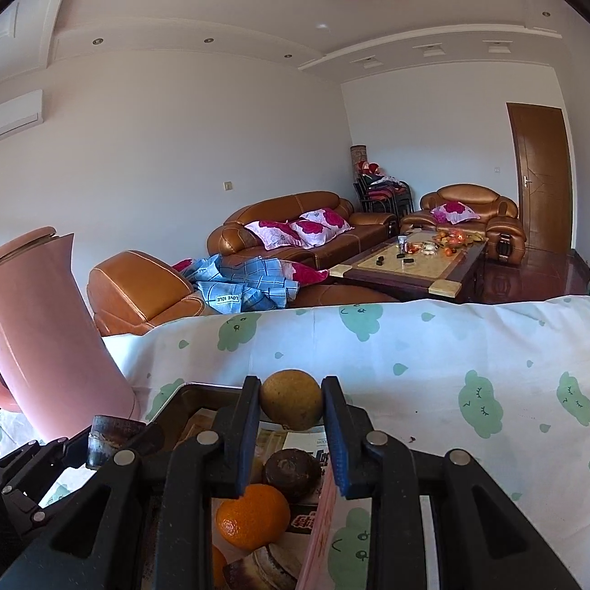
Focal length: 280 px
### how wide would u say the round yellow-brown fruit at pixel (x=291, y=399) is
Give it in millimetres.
Roughly 25 millimetres.

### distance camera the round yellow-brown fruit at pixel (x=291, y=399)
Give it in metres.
Roughly 0.104 metres.

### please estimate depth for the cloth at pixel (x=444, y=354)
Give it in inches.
Roughly 9.3 inches.

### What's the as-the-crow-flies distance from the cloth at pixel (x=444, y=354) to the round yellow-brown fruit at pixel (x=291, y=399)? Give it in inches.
Roughly 7.8 inches.

